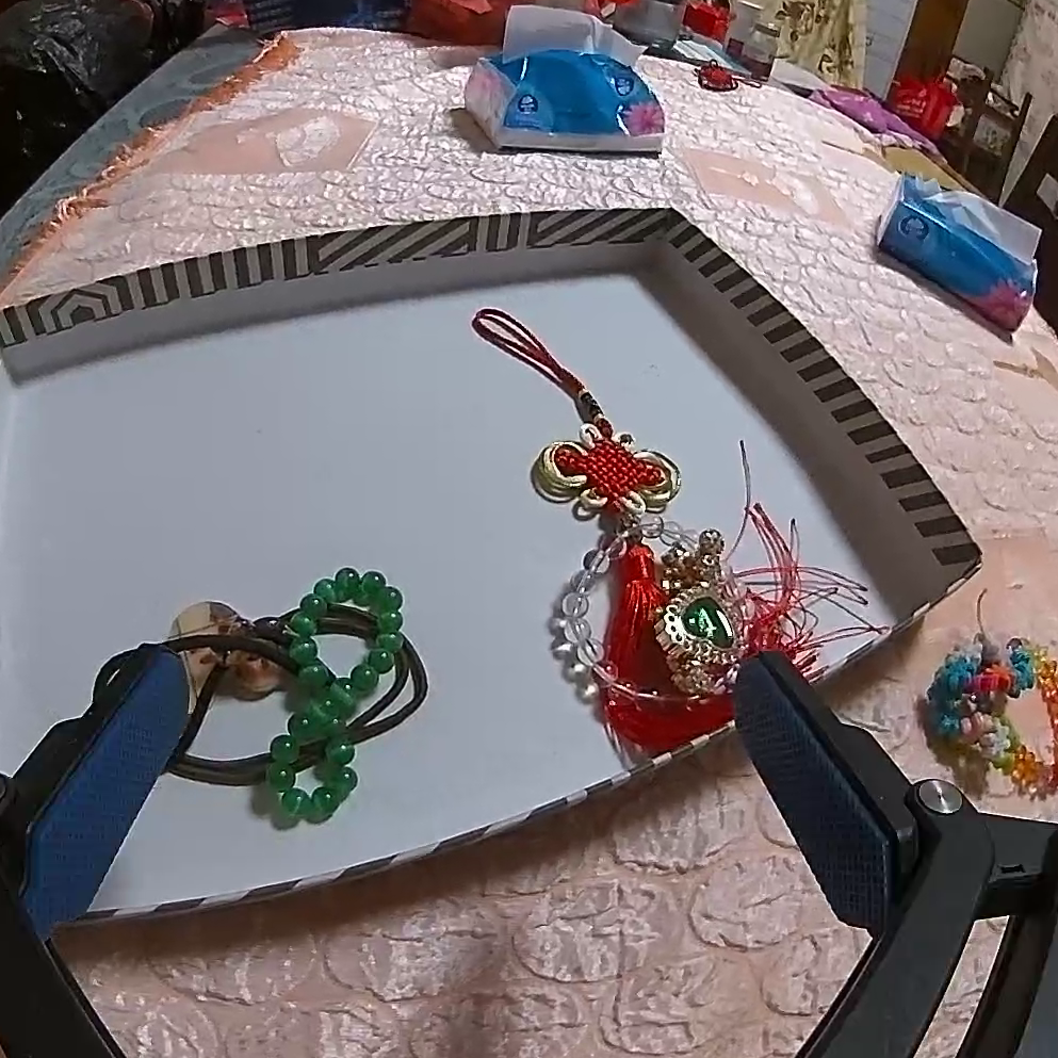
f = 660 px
From which side should air be blown at the green stone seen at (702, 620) to move it toward the photo's middle, left or right?
Answer:
Right.
If the robot shifts sideways to the camera's right, does it go away from or toward the green stone?
Answer:
Toward.
